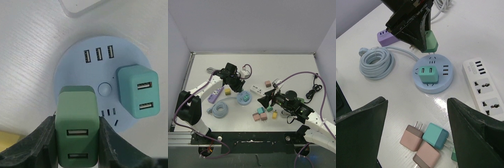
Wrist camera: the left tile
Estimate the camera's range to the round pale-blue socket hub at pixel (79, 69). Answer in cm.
That's 19.8 cm.
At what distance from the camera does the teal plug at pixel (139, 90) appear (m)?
It's about 0.161 m away.
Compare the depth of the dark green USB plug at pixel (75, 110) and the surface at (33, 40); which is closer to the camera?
Should be the dark green USB plug at pixel (75, 110).
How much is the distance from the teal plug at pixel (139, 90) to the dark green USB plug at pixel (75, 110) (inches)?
Best guess: 2.7 in.
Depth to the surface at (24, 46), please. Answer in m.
Somewhere near 0.215 m.
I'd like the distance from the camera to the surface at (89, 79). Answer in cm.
I'd say 20.1 cm.
